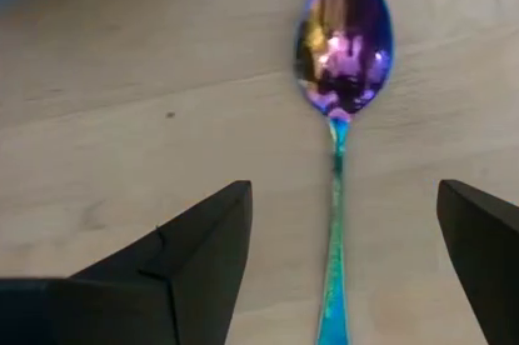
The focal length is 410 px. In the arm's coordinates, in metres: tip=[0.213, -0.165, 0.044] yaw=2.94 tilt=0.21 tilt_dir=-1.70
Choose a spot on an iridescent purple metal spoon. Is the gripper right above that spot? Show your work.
Iridescent purple metal spoon: pixel (340, 63)
Spot straight below the gripper: (333, 155)
Gap right in the picture ≈ 0.002 m
Gap up in the picture ≈ 0.036 m
Picture right, in the arm's axes = (cos(yaw), sin(yaw)) = (cos(2.94), sin(2.94)) = (-0.980, 0.200)
Picture up, in the arm's axes = (-sin(yaw), cos(yaw)) = (-0.200, -0.980)
Move = gap right * picture right + gap up * picture up = 0.002 * (-0.980, 0.200) + 0.036 * (-0.200, -0.980) = (-0.009, -0.035) m
New position = tip + move = (0.213, -0.165) + (-0.009, -0.035) = (0.204, -0.200) m
Length of the move = sqrt((-0.009)^2 + (-0.035)^2) = 0.036 m
Lined up (within 0.02 m)? 0.036 >= 0.02, so no
